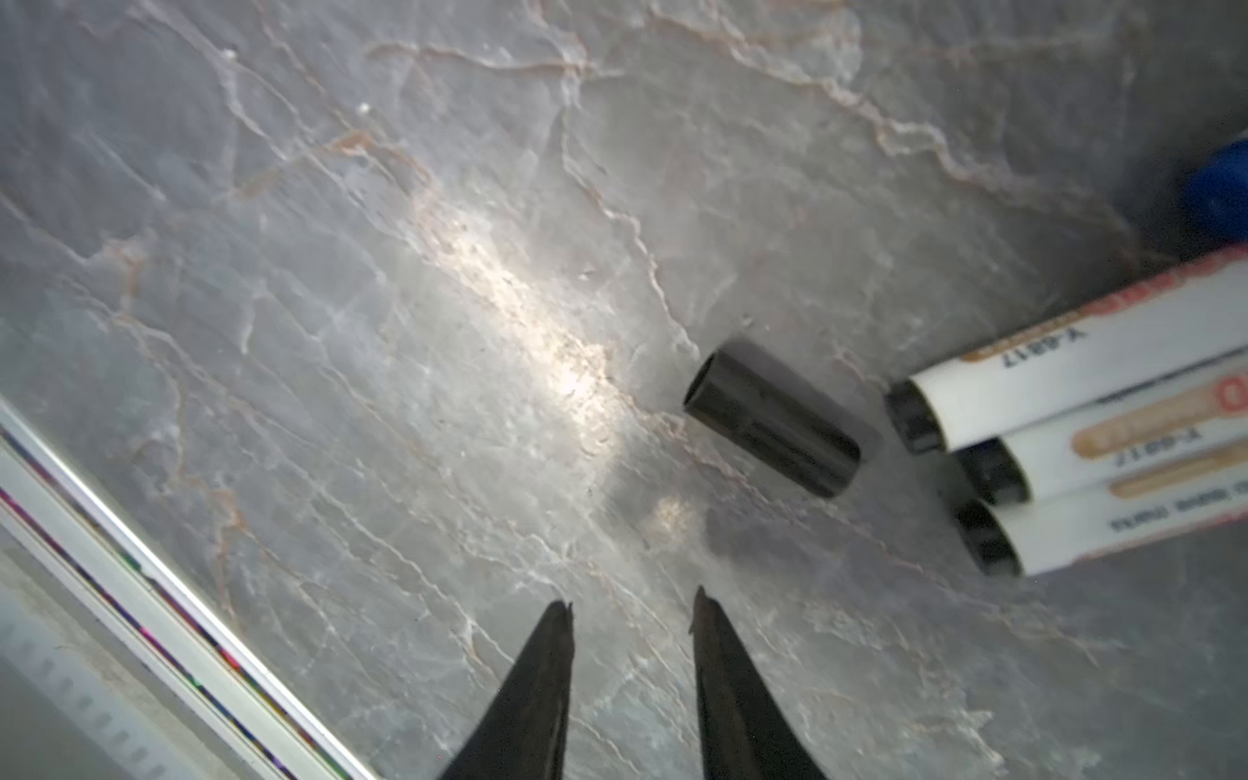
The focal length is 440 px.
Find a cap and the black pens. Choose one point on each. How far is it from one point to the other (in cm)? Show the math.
Cap: at (777, 418), depth ≈ 9.0 cm
Black pens: at (1094, 433), depth ≈ 7.3 cm
Gap across the image ≈ 4.7 cm
Depth gap = 9.0 - 7.3 = 1.7 cm
Straight-line distance = √(gap across the image² + depth gap²) = √(4.7² + 1.7²) = 5.0 cm
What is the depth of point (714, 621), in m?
0.082
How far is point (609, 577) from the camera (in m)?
0.117
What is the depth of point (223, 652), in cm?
17.0
